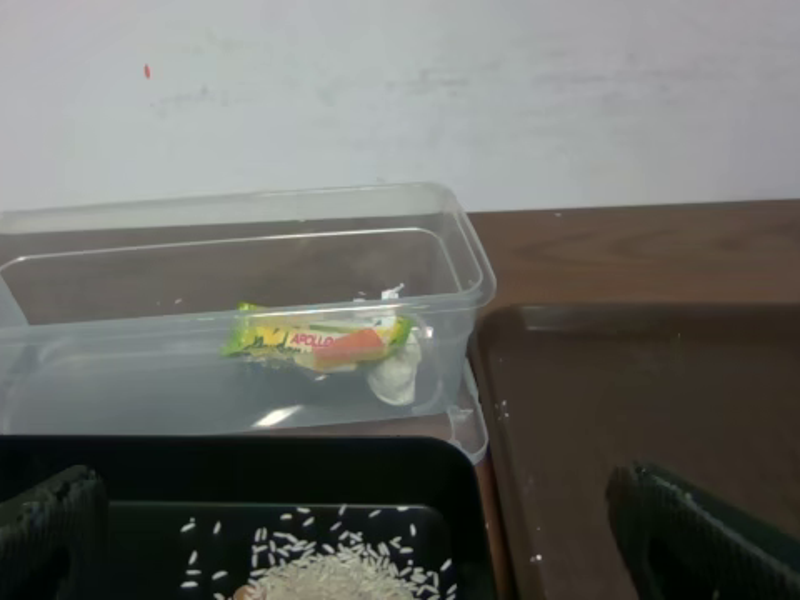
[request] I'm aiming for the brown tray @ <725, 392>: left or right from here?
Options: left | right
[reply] right
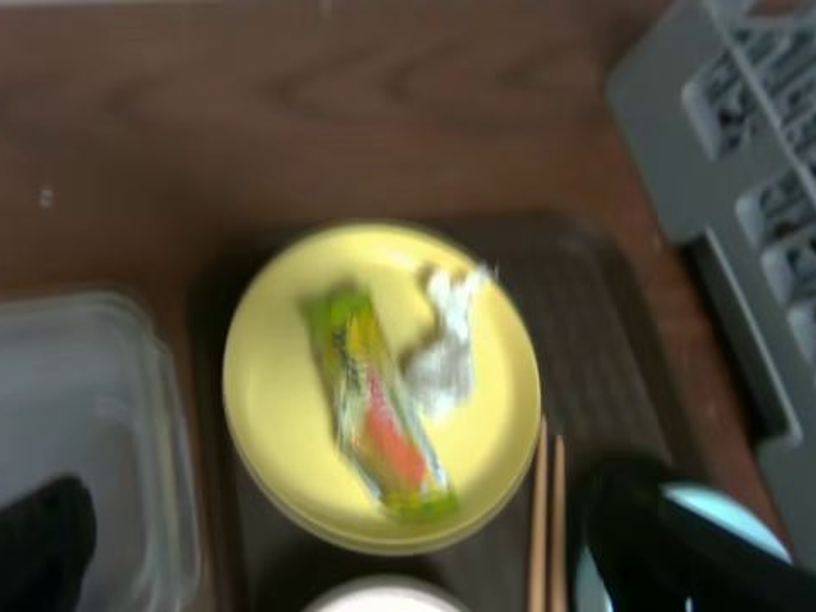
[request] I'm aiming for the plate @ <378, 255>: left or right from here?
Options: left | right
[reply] right
